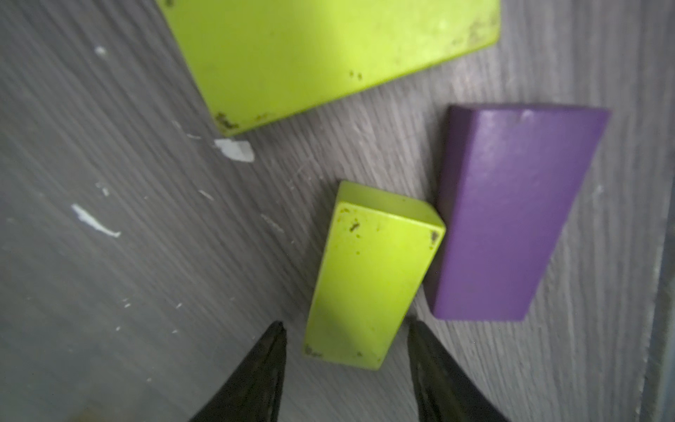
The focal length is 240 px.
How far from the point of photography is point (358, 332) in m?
0.08

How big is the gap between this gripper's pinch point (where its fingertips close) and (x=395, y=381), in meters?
0.04

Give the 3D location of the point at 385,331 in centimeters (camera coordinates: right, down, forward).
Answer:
(1.4, 4.0, 7.9)

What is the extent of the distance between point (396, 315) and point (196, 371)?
10.8 centimetres

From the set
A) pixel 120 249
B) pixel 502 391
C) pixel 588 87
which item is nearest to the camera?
pixel 588 87

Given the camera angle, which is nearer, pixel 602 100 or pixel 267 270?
pixel 602 100

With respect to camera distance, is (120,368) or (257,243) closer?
(257,243)

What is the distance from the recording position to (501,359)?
10.4cm

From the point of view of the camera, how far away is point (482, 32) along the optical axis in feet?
0.15

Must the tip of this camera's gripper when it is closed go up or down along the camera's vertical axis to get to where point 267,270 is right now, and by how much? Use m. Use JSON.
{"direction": "up", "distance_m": 0.027}

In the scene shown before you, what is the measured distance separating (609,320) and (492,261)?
74 millimetres

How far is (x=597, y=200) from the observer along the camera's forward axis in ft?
0.24

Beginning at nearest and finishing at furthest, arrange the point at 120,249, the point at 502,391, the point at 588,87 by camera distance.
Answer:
the point at 588,87 < the point at 120,249 < the point at 502,391

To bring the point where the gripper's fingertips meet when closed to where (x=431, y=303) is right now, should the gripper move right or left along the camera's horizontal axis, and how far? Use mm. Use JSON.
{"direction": "right", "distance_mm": 28}

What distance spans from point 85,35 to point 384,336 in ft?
0.38

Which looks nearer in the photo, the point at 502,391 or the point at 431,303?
the point at 431,303

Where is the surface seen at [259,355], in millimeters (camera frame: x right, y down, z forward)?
(-27, 45, 75)

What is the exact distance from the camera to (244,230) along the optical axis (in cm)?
8.2

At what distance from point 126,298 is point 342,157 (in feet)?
0.35

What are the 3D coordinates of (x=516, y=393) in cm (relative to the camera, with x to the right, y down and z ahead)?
(8.3, 8.7, 11.4)

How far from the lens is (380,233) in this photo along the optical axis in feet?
0.21

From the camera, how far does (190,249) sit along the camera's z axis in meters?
0.09

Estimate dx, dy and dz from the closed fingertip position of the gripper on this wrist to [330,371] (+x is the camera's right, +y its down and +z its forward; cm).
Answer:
(-0.7, 2.5, 1.7)

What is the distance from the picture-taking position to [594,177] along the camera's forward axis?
7.0cm

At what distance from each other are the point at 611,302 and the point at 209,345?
16.6cm

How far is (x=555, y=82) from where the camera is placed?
0.06 metres
